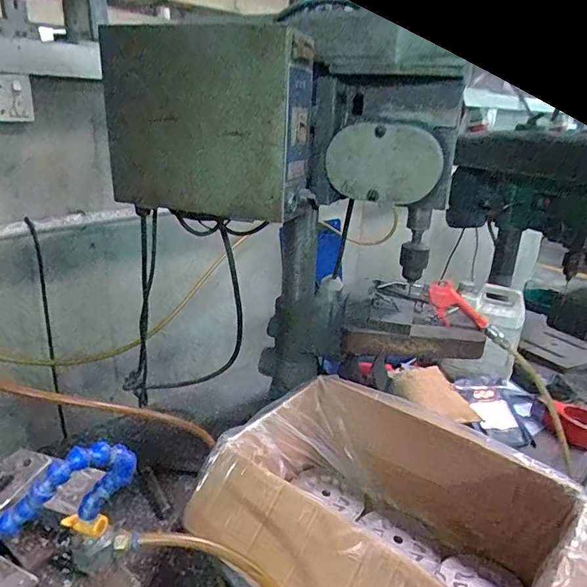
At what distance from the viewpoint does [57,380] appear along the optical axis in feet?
3.824

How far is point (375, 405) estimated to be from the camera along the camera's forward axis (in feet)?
2.707

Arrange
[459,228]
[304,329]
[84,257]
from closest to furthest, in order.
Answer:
1. [304,329]
2. [84,257]
3. [459,228]

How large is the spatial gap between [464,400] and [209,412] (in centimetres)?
61.1

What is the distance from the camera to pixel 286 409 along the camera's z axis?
2.641ft

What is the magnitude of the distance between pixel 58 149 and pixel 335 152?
60.8 cm

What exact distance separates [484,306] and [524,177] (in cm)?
49.9

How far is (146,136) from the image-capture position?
0.717 meters

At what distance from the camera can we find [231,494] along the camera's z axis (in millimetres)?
671

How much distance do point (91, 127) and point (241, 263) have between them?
1.876 ft

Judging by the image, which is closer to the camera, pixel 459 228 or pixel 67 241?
pixel 67 241

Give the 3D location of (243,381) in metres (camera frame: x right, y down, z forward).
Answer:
(-0.131, 0.230, 1.234)

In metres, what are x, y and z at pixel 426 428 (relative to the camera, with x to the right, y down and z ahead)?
(0.218, 0.221, 0.777)

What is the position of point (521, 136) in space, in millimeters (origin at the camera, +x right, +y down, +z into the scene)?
(649, -447, 1353)

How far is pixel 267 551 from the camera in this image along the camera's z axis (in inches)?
23.54

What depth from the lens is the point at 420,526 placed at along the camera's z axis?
814mm

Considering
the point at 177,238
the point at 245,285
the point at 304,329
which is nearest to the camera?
the point at 304,329

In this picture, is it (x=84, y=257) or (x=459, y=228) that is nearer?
(x=84, y=257)

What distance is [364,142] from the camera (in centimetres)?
75.0

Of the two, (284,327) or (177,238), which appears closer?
(284,327)

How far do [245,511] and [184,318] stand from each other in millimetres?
869

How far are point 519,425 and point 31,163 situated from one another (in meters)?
1.192

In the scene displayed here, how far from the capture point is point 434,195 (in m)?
0.806
